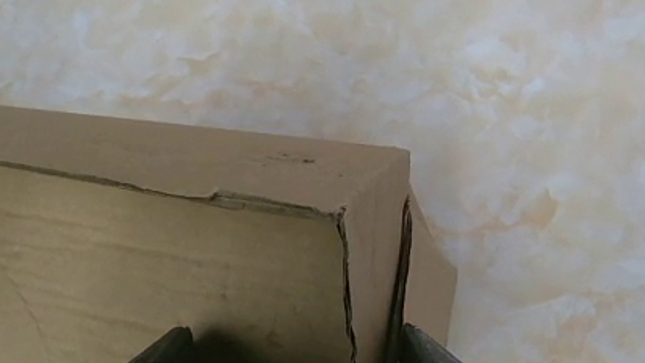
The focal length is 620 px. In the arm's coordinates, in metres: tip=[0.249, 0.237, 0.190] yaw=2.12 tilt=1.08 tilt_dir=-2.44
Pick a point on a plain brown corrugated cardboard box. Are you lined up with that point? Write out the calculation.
Plain brown corrugated cardboard box: pixel (10, 241)
Going straight down, the gripper lands at: (299, 341)
Error right in the picture ≈ -0.075 m
Error up in the picture ≈ 0.026 m
Picture right, in the arm's axes = (cos(yaw), sin(yaw)) = (cos(2.12), sin(2.12)) = (-0.522, 0.853)
Picture up, in the arm's axes = (-sin(yaw), cos(yaw)) = (-0.853, -0.522)
Move = error right · picture right + error up · picture up = -0.075 · (-0.522, 0.853) + 0.026 · (-0.853, -0.522) = (0.017, -0.078) m
Goal = tip + move = (0.249, 0.237) + (0.017, -0.078) = (0.266, 0.159) m
Distance to move = √(0.017² + (-0.078)²) = 0.080 m
Lined up (within 0.02 m)? 0.080 ≥ 0.02, so no
